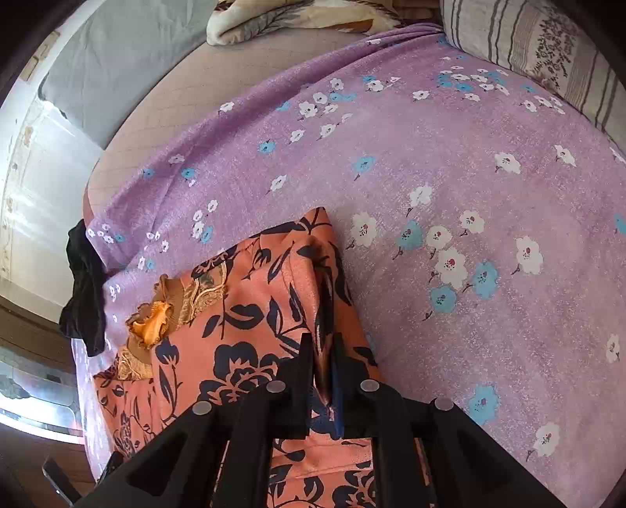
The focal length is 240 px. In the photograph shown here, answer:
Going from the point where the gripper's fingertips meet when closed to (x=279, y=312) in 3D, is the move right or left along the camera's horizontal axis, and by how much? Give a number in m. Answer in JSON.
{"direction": "left", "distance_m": 0.024}

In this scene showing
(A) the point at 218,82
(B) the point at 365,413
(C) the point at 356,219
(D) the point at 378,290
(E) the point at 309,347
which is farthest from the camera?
(A) the point at 218,82

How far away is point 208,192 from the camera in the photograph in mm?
297

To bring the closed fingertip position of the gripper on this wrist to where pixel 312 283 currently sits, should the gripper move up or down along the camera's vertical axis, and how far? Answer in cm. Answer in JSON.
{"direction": "up", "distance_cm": 3.2}

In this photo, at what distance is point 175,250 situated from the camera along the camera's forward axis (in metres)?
0.296

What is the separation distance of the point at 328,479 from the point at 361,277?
14.2 cm

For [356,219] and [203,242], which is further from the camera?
[203,242]

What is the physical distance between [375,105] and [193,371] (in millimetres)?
323

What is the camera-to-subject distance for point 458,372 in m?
0.114

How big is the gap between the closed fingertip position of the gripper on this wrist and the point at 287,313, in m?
0.027

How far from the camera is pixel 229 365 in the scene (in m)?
0.146

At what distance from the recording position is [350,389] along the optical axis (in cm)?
7.7

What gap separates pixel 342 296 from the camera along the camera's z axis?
0.138 meters

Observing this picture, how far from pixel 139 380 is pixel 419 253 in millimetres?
346

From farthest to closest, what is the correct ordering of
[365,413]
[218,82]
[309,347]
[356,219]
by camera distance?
[218,82], [356,219], [309,347], [365,413]

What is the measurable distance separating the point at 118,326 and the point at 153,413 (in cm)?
25.0

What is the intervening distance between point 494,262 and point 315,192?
0.161 m

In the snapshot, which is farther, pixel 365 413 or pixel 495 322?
pixel 495 322

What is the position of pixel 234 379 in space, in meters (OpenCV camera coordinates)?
(-0.055, 0.069, 0.142)

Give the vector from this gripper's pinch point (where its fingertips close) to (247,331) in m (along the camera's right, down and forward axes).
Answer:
(-0.047, 0.001, 0.022)

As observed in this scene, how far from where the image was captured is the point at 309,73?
0.820 feet

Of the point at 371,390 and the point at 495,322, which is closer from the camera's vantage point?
the point at 371,390

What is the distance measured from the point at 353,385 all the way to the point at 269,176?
0.801 ft

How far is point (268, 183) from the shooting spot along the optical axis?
0.252 metres

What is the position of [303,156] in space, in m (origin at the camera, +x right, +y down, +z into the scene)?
(-0.015, -0.132, 0.243)

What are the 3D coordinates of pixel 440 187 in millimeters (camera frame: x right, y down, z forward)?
(93, -67, 155)

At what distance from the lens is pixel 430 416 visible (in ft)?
0.201
